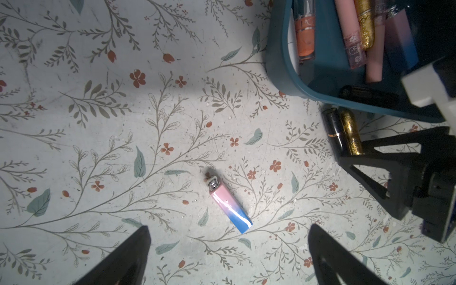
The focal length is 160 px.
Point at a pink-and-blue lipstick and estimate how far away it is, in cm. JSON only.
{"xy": [224, 198], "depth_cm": 19.5}
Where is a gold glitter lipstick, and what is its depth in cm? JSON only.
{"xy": [363, 10], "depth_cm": 19.4}
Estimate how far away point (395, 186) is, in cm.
14.9
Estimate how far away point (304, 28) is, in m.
0.180
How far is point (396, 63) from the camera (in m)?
0.216
